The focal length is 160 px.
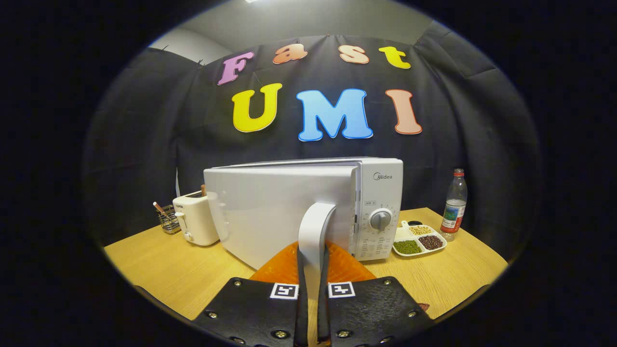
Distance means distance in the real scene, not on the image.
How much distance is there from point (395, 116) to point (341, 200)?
0.731m

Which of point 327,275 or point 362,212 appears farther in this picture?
point 362,212

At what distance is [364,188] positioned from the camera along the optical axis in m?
0.243

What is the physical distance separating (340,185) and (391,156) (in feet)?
2.082

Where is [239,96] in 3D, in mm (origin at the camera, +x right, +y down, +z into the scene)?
(-425, -554, 718)

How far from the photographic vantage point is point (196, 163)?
75.8 cm

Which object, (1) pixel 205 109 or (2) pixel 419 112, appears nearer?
(2) pixel 419 112

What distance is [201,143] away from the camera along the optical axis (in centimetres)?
74.7

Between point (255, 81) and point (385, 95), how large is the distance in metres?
0.726

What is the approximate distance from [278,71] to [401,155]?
842 mm

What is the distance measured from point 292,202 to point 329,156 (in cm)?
56.8

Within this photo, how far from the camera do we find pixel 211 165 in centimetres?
75.6

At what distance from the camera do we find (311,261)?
0.350 feet

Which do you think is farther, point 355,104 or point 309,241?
point 355,104

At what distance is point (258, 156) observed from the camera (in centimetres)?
73.0

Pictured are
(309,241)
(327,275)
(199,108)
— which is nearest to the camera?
(327,275)

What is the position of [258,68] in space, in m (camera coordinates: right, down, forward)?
(-0.343, -0.800, 0.700)

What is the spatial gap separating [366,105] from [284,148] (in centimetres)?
45.7

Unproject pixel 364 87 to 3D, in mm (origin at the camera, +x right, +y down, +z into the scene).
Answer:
(258, -533, 637)

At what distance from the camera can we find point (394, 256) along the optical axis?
28.2 centimetres

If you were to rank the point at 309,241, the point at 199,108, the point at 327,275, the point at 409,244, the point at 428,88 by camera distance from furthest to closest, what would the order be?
1. the point at 199,108
2. the point at 428,88
3. the point at 409,244
4. the point at 309,241
5. the point at 327,275

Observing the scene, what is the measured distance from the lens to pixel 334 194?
0.405 feet

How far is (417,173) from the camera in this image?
0.630m
